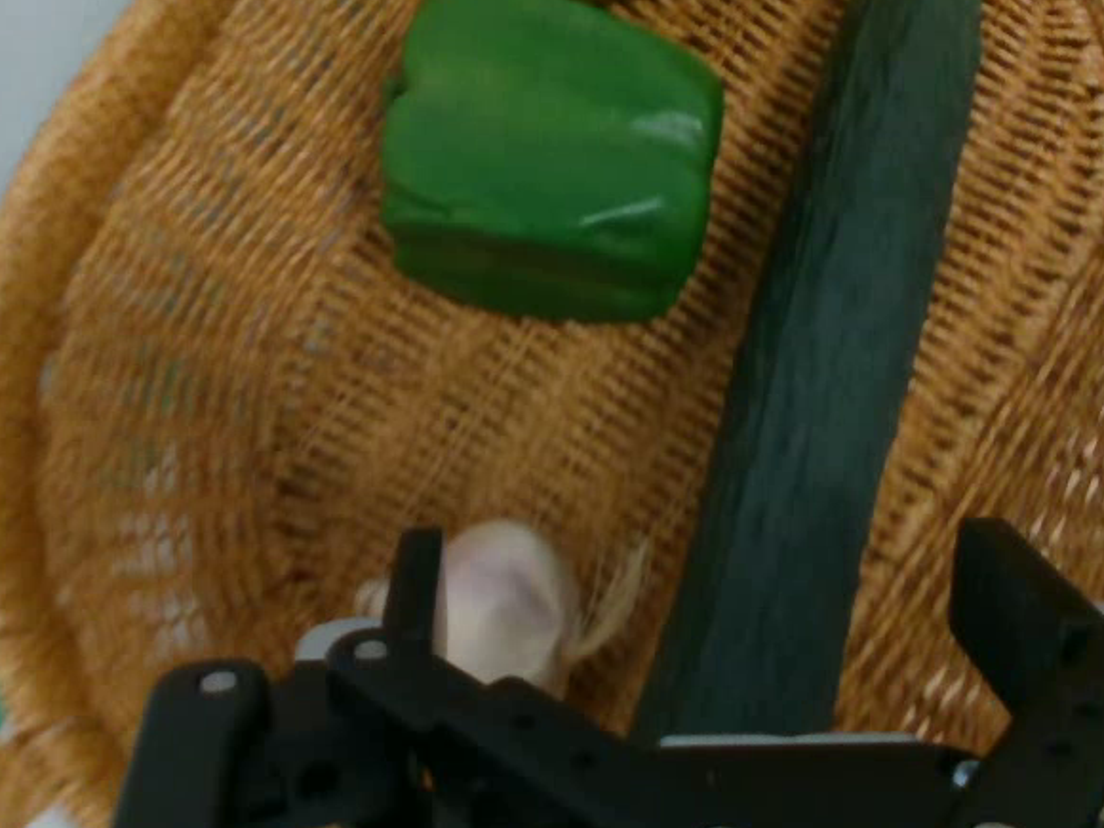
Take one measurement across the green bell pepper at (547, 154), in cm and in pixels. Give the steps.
Physical size ≈ 7.6 cm
Opposite edges: (387, 131), (709, 178)
Size in pixels = √((709 − 387)² + (178 − 131)²) = 325 px
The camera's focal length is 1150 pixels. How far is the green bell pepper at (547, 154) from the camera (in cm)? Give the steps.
Distance = focal length × physical size / size in pixels = 1150 × 7.6 / 325 = 26.9 cm
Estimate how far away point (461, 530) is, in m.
0.30
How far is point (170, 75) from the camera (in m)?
0.30
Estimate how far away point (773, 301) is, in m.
0.25
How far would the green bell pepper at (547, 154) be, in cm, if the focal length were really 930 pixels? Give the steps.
Distance = focal length × physical size / size in pixels = 930 × 7.6 / 325 = 21.7 cm
